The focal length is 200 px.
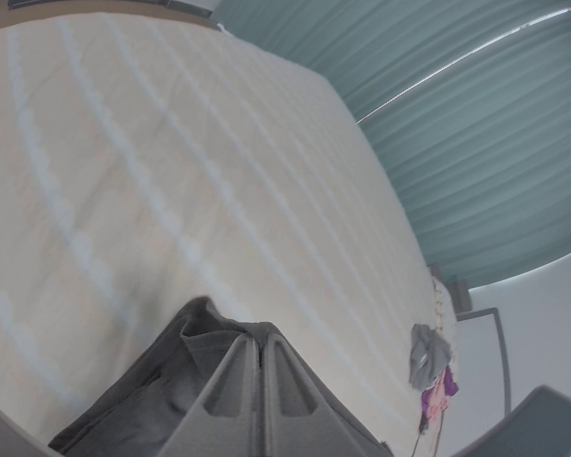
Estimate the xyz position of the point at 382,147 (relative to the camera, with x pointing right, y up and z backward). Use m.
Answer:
(0.723, 0.589, -1.388)

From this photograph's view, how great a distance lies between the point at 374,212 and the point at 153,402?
27.15 inches

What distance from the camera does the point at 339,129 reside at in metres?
0.714

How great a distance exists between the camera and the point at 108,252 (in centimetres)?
12.4

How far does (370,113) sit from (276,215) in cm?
145.1

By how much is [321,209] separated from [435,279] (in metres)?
1.475

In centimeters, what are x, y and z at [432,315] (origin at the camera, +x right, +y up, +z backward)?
(85.2, -48.3, -98.5)

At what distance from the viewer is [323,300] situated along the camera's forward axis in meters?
0.300

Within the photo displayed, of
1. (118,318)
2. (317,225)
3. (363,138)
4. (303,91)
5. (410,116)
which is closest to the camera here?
(118,318)

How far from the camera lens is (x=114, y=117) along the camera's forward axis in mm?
152

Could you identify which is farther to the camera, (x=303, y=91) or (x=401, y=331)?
(x=303, y=91)

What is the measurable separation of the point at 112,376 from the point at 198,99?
0.337m

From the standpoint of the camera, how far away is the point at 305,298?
0.274m

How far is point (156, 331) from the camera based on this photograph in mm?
133

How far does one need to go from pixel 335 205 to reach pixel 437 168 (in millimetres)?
1355

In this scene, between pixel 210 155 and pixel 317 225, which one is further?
pixel 317 225

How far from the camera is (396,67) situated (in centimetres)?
108.5

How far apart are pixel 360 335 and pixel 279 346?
341 mm

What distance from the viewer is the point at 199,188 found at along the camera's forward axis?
0.207m

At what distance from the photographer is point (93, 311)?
10.3cm

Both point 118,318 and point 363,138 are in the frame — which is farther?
point 363,138

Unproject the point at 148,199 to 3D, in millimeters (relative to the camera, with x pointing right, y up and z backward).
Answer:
(-125, 27, -161)

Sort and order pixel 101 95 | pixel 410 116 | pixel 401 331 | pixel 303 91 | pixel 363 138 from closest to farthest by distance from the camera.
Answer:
pixel 101 95, pixel 401 331, pixel 303 91, pixel 363 138, pixel 410 116
